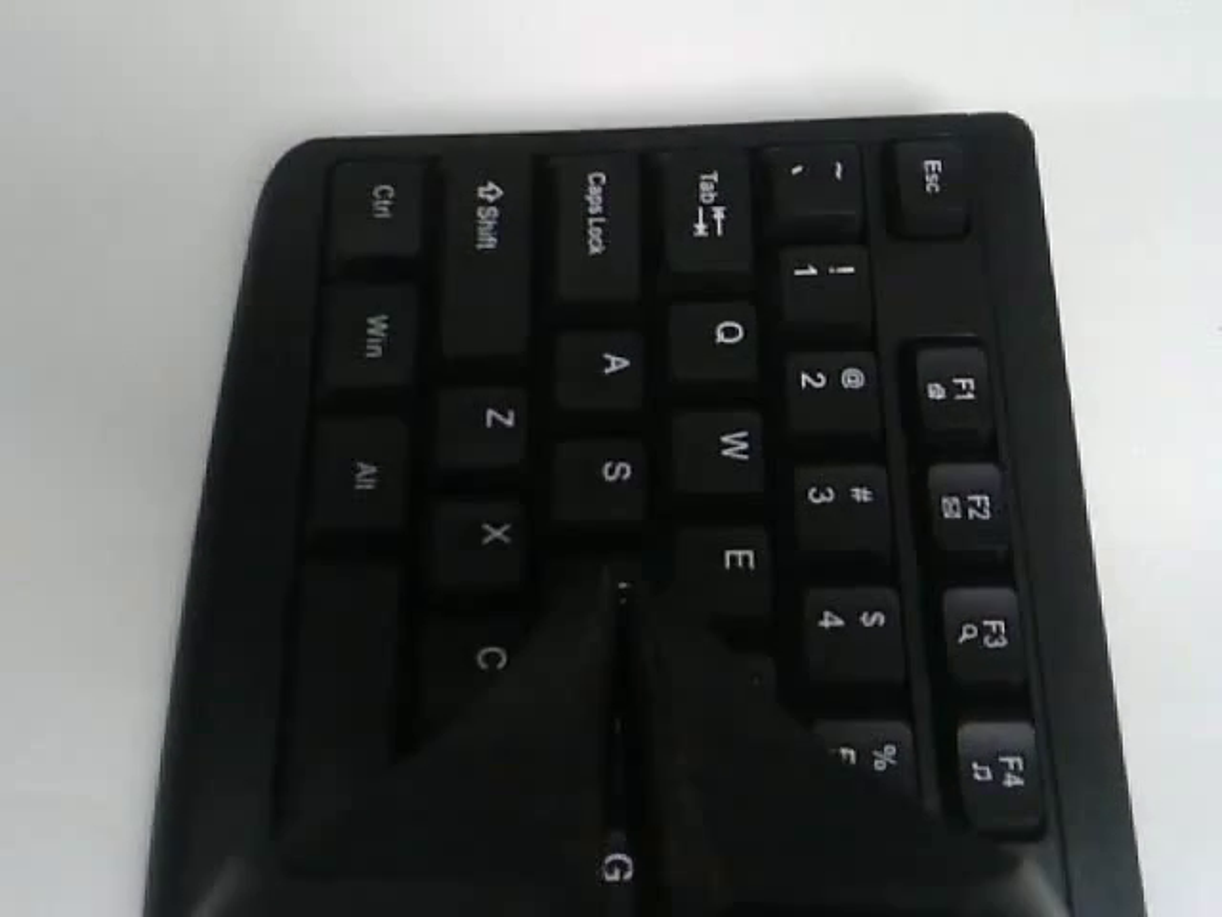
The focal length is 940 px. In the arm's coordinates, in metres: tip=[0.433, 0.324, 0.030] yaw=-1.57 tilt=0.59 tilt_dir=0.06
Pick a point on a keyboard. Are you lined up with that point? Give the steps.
Keyboard: at (745, 363)
Spot straight below the gripper: (622, 677)
Error right in the picture ≈ 0.019 m
Error up in the picture ≈ 0.050 m
Picture right, in the arm's axes = (cos(yaw), sin(yaw)) = (cos(-1.57), sin(-1.57)) = (0.001, -1.000)
Picture up, in the arm's axes = (-sin(yaw), cos(yaw)) = (1.000, 0.001)
Move = error right × picture right + error up × picture up = 0.019 × (0.001, -1.000) + 0.050 × (1.000, 0.001) = (0.050, -0.019) m
Goal = tip + move = (0.433, 0.324) + (0.050, -0.019) = (0.483, 0.305) m
Length of the move = √(0.050² + (-0.019)²) = 0.053 m
Lined up (within 0.02 m)? 0.053 ≥ 0.02, so no
